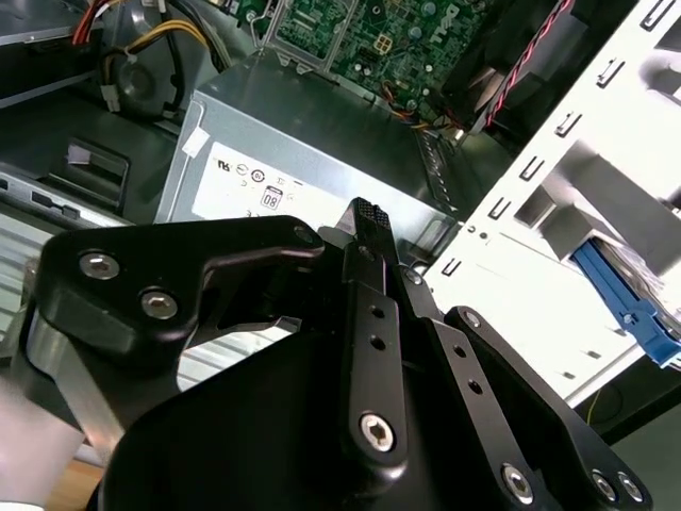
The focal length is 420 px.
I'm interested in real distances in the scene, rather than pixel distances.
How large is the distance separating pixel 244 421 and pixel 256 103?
175mm

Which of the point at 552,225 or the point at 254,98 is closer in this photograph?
the point at 254,98

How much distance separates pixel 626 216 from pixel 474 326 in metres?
0.240

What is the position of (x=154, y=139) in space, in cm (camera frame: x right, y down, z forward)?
(-14.6, -9.0, 33.1)

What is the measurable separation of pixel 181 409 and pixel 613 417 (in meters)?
2.153

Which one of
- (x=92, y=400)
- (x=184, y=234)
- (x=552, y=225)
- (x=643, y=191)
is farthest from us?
(x=552, y=225)

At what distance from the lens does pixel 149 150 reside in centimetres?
31.4

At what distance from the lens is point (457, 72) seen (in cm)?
25.0

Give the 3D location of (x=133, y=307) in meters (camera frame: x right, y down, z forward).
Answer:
(-0.034, 0.009, 0.068)

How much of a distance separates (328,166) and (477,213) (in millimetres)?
73

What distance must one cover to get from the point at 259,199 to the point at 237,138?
1.26 inches

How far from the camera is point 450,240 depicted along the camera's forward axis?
205mm

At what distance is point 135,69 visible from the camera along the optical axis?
0.324 metres

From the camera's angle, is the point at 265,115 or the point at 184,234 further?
the point at 265,115

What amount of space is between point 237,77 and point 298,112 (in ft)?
0.123

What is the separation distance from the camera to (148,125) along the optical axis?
34.3 cm

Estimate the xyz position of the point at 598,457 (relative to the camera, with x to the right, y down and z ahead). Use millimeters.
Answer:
(52, 41, 84)

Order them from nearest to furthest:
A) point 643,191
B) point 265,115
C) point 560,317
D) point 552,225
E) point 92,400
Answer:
point 92,400
point 265,115
point 643,191
point 552,225
point 560,317

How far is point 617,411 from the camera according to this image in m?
1.719

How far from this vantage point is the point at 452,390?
0.269 ft

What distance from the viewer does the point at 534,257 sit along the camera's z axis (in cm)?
40.8

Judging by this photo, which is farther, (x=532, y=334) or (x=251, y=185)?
(x=532, y=334)

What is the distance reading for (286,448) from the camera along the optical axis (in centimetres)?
6.4
